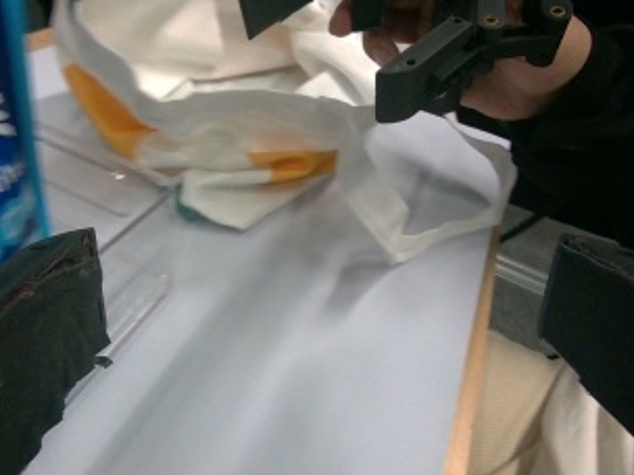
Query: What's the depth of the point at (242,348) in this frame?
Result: 25.3 centimeters
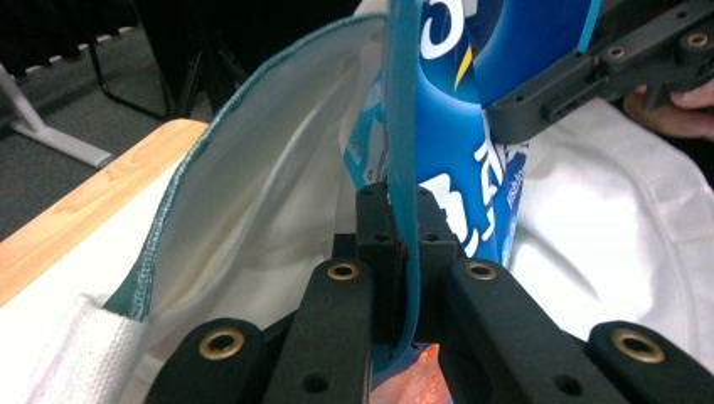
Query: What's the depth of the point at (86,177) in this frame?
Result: 120.8 centimeters
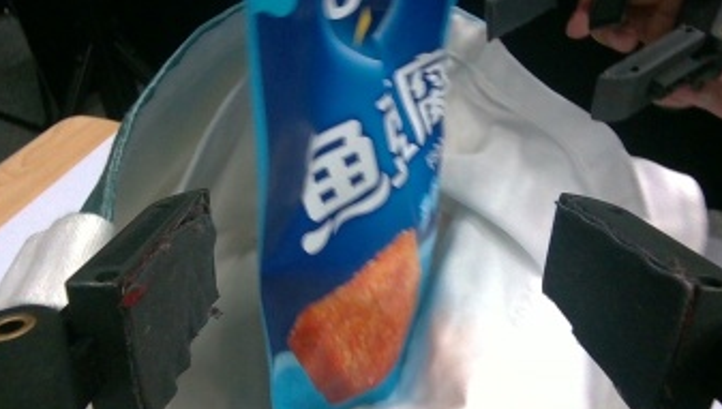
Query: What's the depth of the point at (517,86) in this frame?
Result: 28.4 centimeters
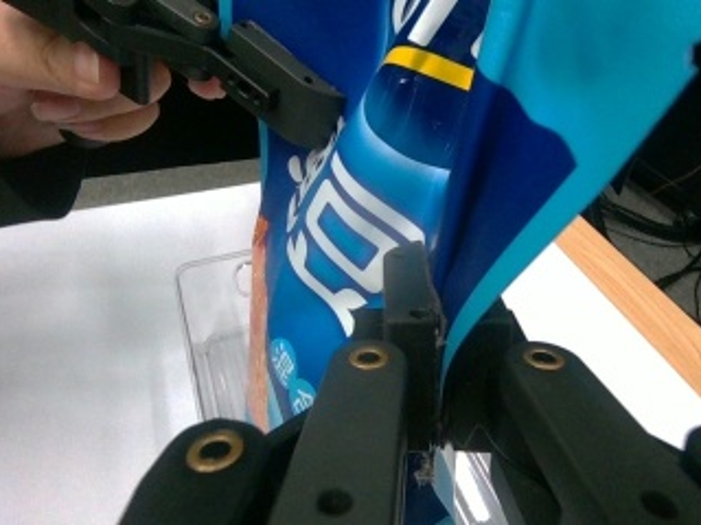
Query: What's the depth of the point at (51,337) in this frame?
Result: 35.6 centimeters
